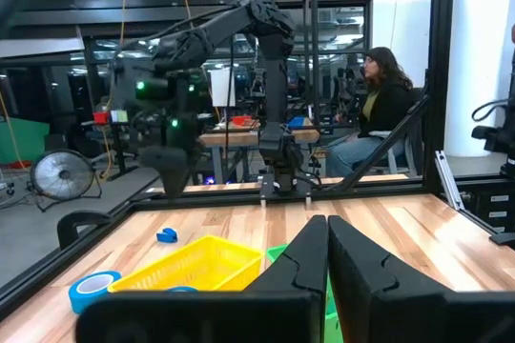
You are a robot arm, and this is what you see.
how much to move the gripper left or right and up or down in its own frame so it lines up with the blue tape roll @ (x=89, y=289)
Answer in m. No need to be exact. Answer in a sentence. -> The sideways and vertical offset from the gripper's axis to the blue tape roll @ (x=89, y=289) is 0.29 meters to the left and 0.22 meters down.
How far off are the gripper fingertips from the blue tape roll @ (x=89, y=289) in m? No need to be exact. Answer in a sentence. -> The Euclidean distance from the gripper fingertips to the blue tape roll @ (x=89, y=289) is 0.43 meters.
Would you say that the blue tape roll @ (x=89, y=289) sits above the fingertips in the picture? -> No.
